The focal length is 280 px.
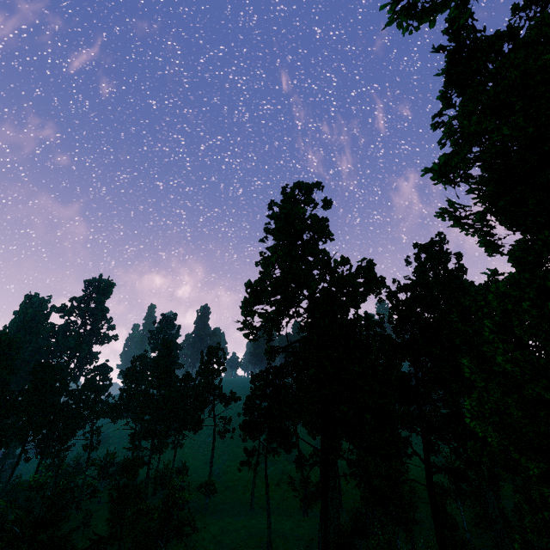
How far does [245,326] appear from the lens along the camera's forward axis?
115ft

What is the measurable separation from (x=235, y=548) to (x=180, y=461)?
43.5 meters

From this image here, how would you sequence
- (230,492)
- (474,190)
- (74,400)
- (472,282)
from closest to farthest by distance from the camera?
(474,190) < (472,282) < (230,492) < (74,400)

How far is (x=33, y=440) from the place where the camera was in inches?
2260

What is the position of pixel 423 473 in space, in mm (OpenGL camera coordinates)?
(35275, -47135, -65438)

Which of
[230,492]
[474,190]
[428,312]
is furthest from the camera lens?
[230,492]

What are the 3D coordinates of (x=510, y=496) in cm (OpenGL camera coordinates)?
(4752, -4474, -5559)

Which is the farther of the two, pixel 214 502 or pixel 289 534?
pixel 214 502

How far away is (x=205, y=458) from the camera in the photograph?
76.1 m

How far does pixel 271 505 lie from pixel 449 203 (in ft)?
209

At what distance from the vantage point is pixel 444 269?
42312 mm

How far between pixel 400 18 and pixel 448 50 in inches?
429

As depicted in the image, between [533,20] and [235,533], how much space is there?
61210 mm

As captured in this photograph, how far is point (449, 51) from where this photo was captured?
15688 mm

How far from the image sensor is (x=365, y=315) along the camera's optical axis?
202 ft

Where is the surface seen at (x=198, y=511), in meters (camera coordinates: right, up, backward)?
(-13.95, -42.94, -49.88)

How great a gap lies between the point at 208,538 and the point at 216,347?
33.6 m

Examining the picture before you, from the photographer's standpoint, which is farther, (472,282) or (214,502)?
(214,502)

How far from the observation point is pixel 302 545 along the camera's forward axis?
126 feet

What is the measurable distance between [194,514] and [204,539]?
930 cm

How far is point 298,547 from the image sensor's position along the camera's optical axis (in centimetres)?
3797

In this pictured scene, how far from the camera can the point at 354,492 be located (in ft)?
187
